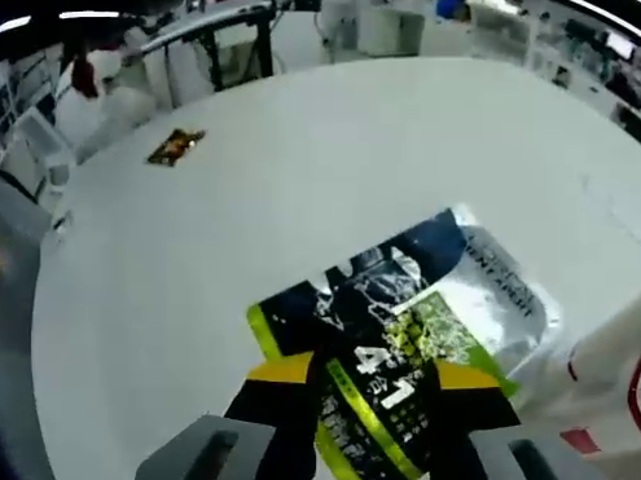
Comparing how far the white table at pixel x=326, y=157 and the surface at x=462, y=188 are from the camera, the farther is the white table at pixel x=326, y=157.
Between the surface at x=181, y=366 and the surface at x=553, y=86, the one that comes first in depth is the surface at x=181, y=366.
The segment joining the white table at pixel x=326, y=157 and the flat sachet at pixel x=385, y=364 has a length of 17.6 centimetres.
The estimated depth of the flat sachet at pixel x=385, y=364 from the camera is 11.9 centimetres.
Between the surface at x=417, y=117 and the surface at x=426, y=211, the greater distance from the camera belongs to the surface at x=417, y=117.
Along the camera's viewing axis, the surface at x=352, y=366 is 12.0 centimetres out.
